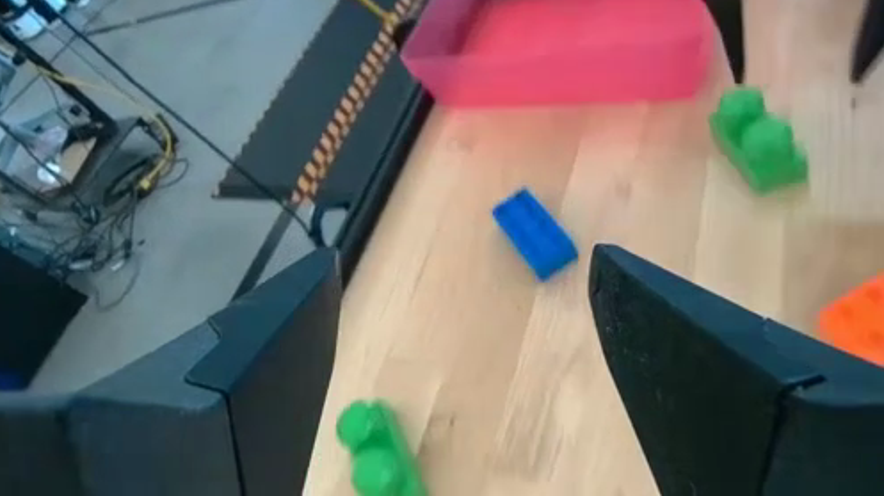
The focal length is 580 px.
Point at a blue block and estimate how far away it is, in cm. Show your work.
Pixel: (539, 239)
Endpoints: (516, 248), (554, 219)
Size in the image = sqrt((554 - 516)^2 + (248 - 219)^2) = 48 px
Real size ≈ 3.3 cm
Depth = focal length * real size / size in the image = 580 * 3.3 / 48 = 39.9 cm
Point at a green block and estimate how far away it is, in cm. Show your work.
Pixel: (753, 134)
Endpoints: (722, 97), (792, 184)
Size in the image = sqrt((792 - 722)^2 + (184 - 97)^2) = 112 px
Real size ≈ 6.8 cm
Depth = focal length * real size / size in the image = 580 * 6.8 / 112 = 35.2 cm
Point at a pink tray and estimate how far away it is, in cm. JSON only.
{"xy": [546, 31], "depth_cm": 55.4}
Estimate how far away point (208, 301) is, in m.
1.870
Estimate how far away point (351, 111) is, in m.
2.184
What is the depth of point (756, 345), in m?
0.067
